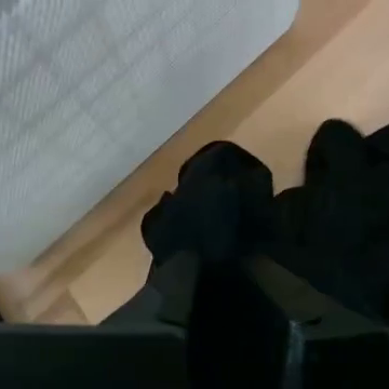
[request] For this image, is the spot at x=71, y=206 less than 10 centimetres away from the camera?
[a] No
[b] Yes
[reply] a
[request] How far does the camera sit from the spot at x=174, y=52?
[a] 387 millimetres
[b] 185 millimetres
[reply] b
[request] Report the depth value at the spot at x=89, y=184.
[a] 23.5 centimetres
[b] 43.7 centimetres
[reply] a
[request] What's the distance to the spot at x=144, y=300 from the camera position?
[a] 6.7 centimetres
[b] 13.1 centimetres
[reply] a
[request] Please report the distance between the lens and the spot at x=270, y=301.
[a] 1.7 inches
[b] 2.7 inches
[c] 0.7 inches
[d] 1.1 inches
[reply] b
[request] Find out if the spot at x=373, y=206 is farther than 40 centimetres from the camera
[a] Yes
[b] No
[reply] b
